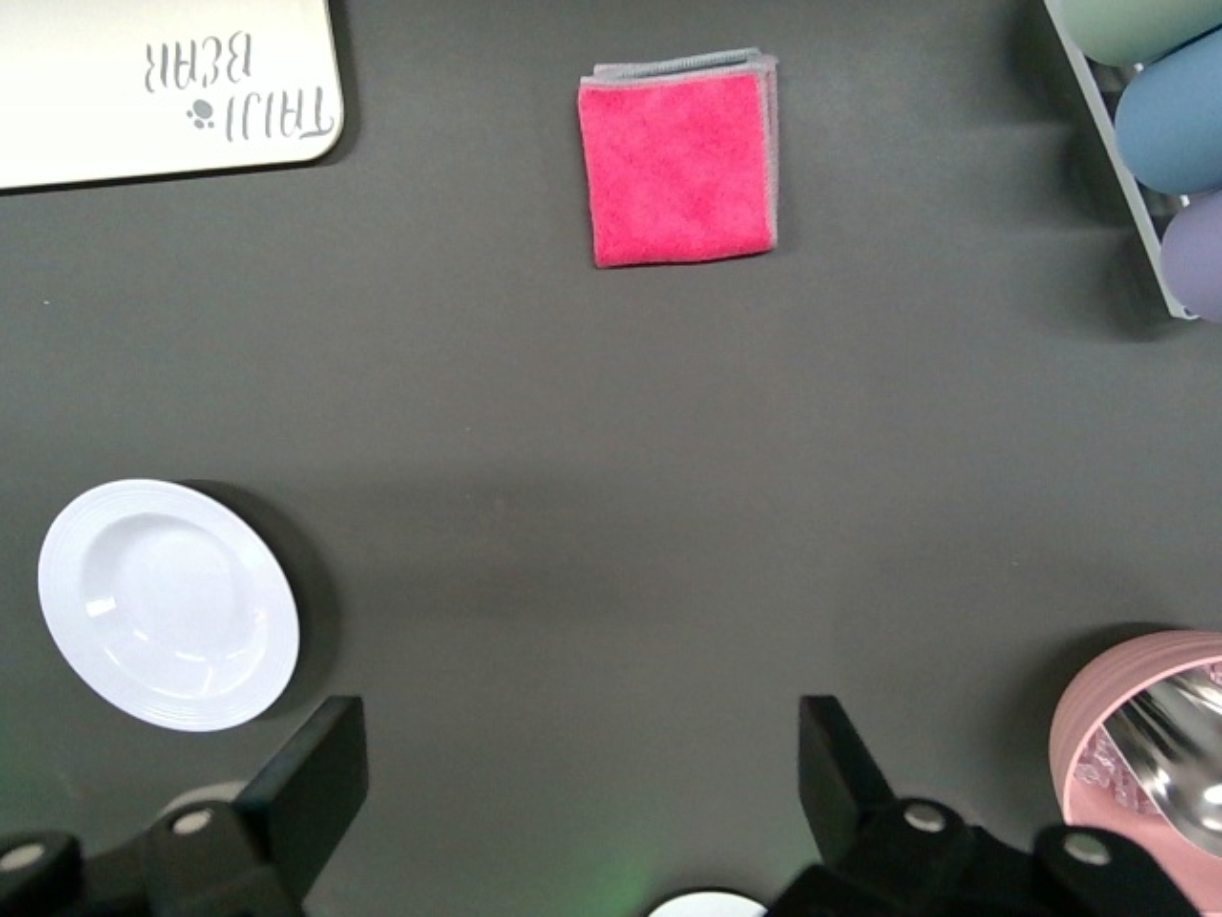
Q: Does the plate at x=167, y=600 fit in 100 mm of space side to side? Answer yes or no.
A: No.
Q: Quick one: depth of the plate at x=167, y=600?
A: Close to 0.610 m.
